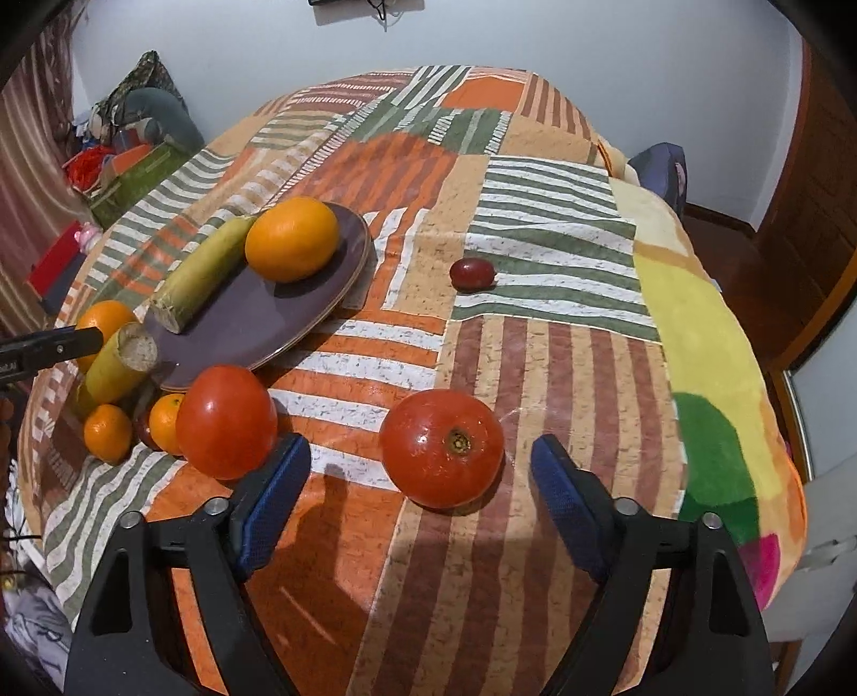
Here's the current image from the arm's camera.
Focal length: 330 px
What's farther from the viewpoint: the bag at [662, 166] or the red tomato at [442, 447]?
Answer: the bag
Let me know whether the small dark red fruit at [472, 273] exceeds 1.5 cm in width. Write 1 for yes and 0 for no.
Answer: 1
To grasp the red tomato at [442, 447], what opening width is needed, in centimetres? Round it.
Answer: approx. 5 cm
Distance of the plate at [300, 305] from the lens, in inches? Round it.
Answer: approx. 8 in
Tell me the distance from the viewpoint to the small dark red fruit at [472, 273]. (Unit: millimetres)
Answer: approx. 197 mm
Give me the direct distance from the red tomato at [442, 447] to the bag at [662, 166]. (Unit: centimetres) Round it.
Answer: approx. 145 cm
